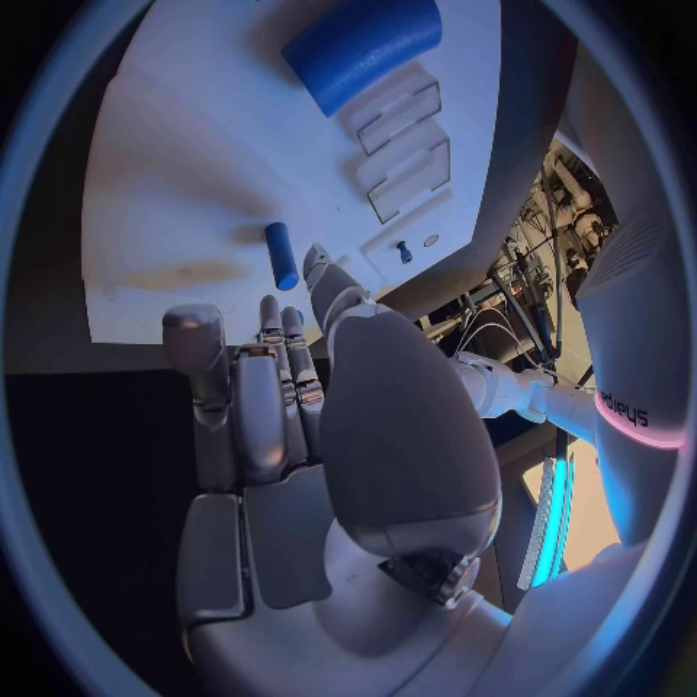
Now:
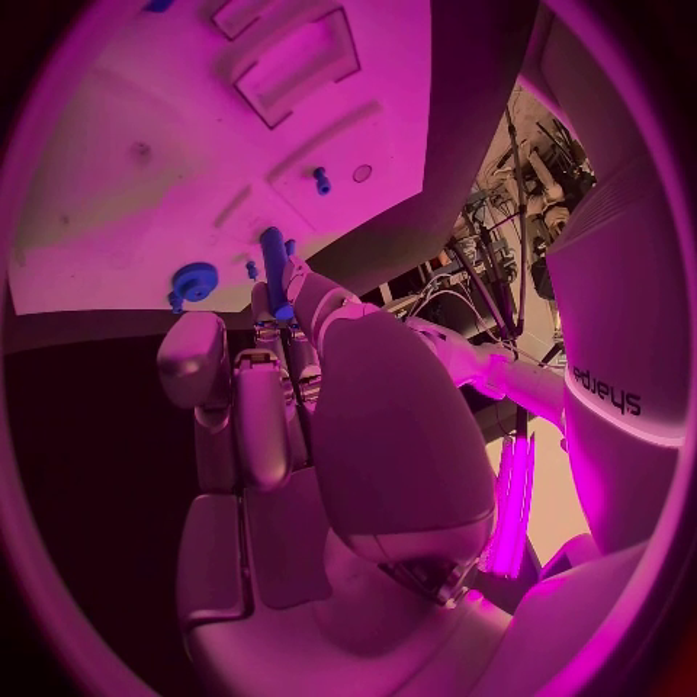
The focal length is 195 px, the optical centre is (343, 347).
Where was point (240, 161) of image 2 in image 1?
[346, 238]
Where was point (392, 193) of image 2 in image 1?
[449, 248]
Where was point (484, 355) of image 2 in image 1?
[526, 381]
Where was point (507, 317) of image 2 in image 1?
[546, 340]
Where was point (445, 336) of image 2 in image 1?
[491, 367]
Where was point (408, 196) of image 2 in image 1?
[460, 248]
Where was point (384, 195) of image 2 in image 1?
[442, 250]
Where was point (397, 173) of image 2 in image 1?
[454, 234]
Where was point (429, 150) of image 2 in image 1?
[480, 213]
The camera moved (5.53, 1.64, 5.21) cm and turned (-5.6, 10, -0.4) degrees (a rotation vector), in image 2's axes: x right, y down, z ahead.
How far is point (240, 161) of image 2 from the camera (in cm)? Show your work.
Match in image 1: (346, 238)
Lens distortion: too large to triangulate
Depth: about 11.6 cm
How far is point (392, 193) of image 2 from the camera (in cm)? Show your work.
Match in image 1: (449, 248)
Lens distortion: too large to triangulate
Depth: about 23.6 cm
